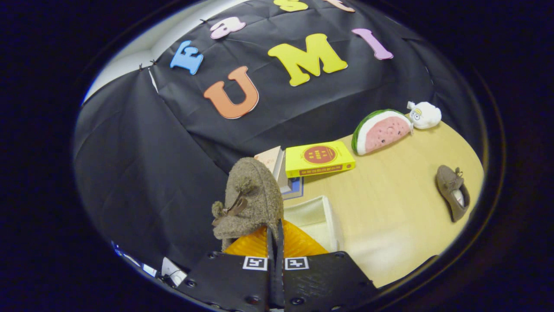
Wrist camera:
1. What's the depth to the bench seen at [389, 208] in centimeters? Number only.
28.5
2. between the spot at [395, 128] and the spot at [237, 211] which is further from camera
spot at [395, 128]
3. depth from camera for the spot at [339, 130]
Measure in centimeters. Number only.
77.1
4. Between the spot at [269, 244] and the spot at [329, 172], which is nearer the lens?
spot at [269, 244]
